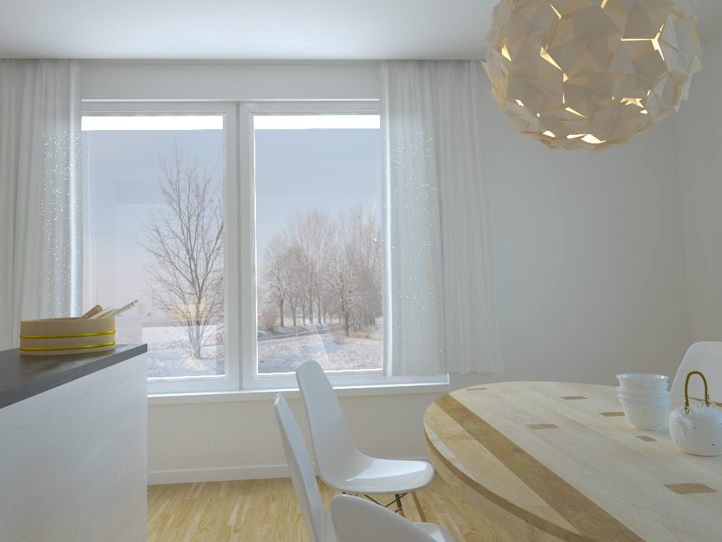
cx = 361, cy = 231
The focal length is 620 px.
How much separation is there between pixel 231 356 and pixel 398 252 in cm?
129

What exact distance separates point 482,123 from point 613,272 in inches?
53.6

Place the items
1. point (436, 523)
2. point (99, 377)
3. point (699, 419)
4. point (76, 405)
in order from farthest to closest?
1. point (436, 523)
2. point (99, 377)
3. point (76, 405)
4. point (699, 419)

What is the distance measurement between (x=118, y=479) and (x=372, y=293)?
6.87ft

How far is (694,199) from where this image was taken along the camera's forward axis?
422 centimetres

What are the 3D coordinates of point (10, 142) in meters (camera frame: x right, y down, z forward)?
(-2.22, -0.57, 3.95)

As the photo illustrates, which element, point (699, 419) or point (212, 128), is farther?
point (212, 128)

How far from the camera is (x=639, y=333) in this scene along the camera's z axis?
426 centimetres

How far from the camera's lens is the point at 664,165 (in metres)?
4.38

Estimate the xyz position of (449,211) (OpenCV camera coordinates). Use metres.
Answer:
(0.59, -0.13, 4.16)

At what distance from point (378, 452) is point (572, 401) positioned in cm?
194

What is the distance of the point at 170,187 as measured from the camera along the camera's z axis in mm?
4174

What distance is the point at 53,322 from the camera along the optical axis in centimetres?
255

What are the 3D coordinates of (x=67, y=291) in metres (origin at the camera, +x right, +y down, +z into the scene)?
(-1.83, 0.37, 3.89)

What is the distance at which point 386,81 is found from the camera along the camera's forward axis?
13.8 ft

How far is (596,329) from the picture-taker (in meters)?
4.23

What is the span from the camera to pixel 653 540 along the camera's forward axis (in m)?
1.10

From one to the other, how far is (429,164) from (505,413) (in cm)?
224

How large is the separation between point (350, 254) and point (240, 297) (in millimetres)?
790

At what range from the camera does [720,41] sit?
393cm

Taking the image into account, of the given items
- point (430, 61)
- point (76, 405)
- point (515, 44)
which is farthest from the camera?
point (430, 61)

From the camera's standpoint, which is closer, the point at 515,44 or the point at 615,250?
the point at 515,44

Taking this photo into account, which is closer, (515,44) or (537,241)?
(515,44)
